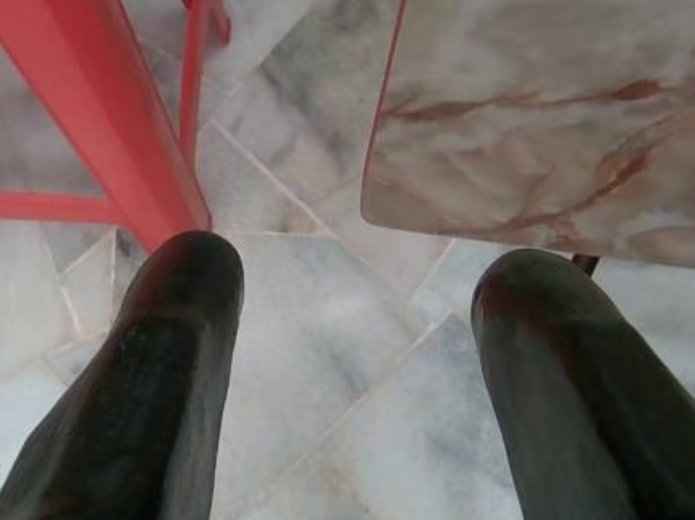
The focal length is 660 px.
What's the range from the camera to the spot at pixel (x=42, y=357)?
67.4 centimeters
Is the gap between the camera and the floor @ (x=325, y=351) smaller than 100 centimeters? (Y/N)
Y
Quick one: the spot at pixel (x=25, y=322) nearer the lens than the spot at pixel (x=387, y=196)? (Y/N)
N
